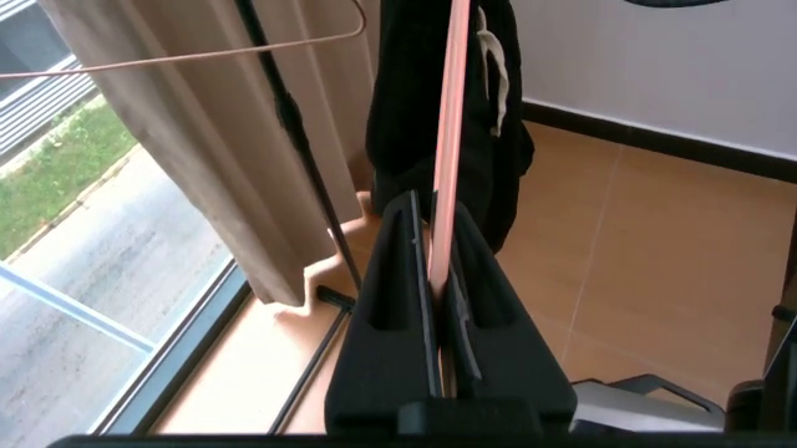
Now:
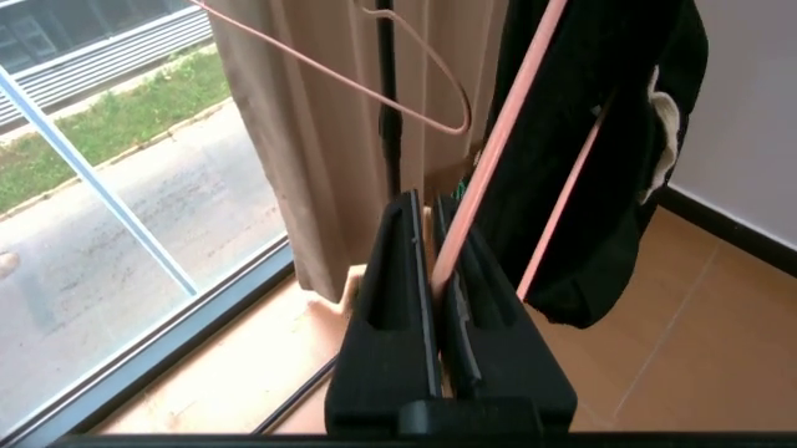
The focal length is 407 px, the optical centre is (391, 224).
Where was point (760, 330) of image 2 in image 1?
[676, 211]
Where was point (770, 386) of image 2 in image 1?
[696, 254]
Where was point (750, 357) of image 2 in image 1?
[675, 236]
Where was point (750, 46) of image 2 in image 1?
out of view
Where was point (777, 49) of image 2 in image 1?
out of view
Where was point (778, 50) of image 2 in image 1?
out of view
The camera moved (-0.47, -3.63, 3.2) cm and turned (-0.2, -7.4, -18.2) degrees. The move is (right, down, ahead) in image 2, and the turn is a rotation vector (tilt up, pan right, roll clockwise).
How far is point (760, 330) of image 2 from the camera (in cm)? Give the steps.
Same point in image 1: (676, 211)
Lens distortion: small
With the camera's turn undone = (676, 211) rotated by (0.2, 7.4, 18.2) degrees = (750, 316)
Parallax in y = 316 - 330 = -14 px
Pixels from centre = 316 - 224 = 92 px
Depth = (focal length * move down - pixels from centre * move ahead) / parallax = (407 * (-3.63) - 92 * 3.2) / (-14) = (-1477.41 - 294.4) / (-14) = -1771.81 / (-14) = 126.6 cm
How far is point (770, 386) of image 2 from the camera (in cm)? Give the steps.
Same point in image 1: (696, 254)
Lens distortion: small
With the camera's turn undone = (696, 254) rotated by (0.2, 7.4, 18.2) degrees = (758, 369)
Parallax in y = 369 - 386 = -17 px
Pixels from centre = 369 - 224 = 145 px
Depth = (focal length * move down - pixels from centre * move ahead) / parallax = (407 * (-3.63) - 145 * 3.2) / (-17) = (-1477.41 - 464) / (-17) = -1941.41 / (-17) = 114.2 cm
